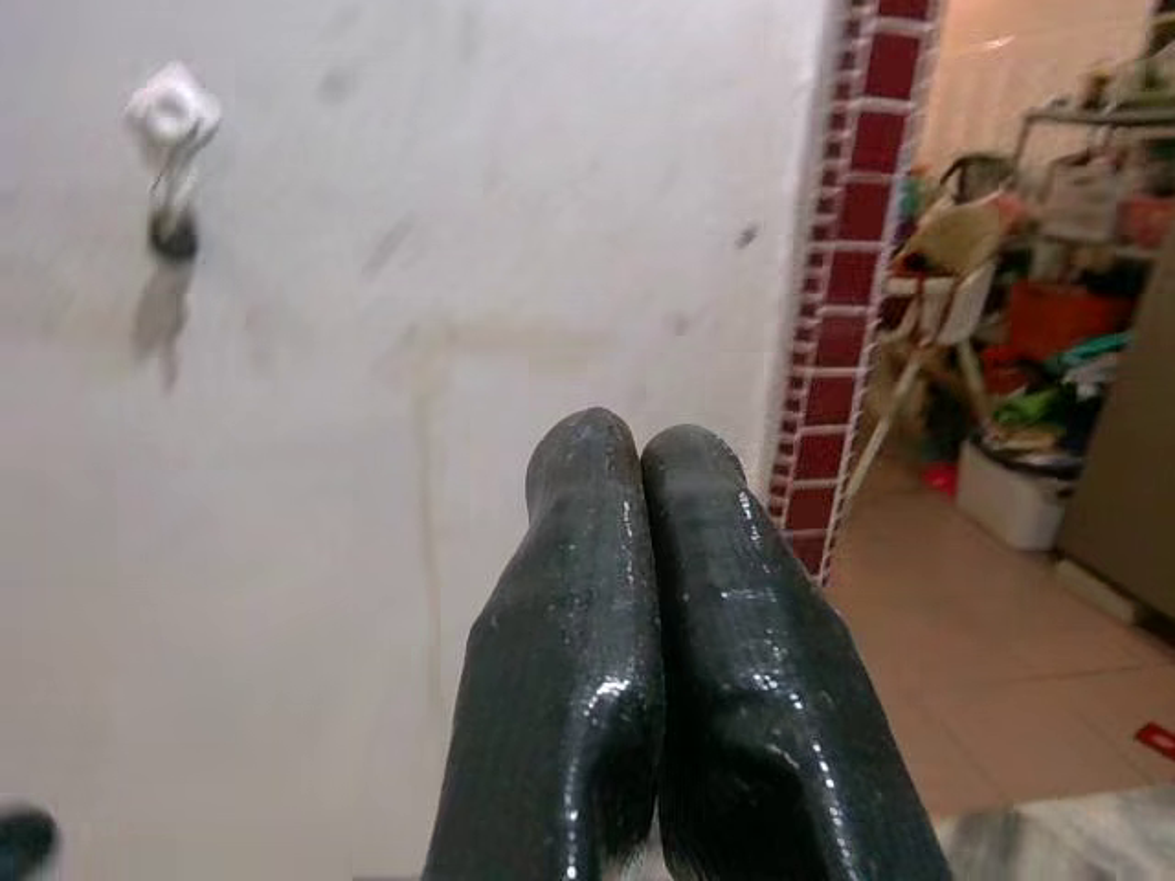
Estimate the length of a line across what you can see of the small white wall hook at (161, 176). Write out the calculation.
True size ≈ 10.6 cm
Opposite edges: (150, 239), (182, 64)
Apparent size = √((182 − 150)² + (239 − 64)²) = 178 px
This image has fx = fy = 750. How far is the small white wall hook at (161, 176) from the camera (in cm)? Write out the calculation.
Distance = focal length × true size / apparent size = 750 × 10.6 / 178 = 44.7 cm
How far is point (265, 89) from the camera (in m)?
0.449
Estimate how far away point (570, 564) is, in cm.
6.3
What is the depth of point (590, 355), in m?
0.548
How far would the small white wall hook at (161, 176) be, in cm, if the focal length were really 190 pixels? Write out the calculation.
Distance = focal length × true size / apparent size = 190 × 10.6 / 178 = 11.3 cm
